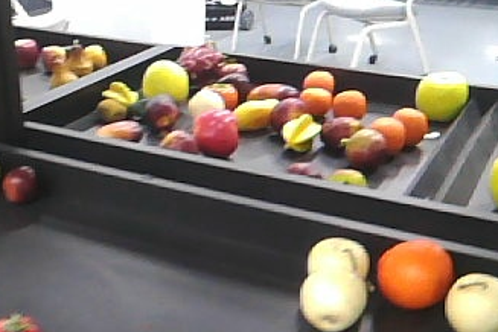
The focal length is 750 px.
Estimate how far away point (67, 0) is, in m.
3.387
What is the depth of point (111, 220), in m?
1.254
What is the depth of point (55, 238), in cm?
119.2
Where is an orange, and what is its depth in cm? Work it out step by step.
Position in the image: (415, 270)
Edge pixels: (415, 239), (415, 308)
Apparent size = 308 − 239 = 69 px
Real size ≈ 9.1 cm
Distance from the camera = focal length × real size ÷ apparent size = 750 × 9.1 ÷ 69 = 98.9 cm
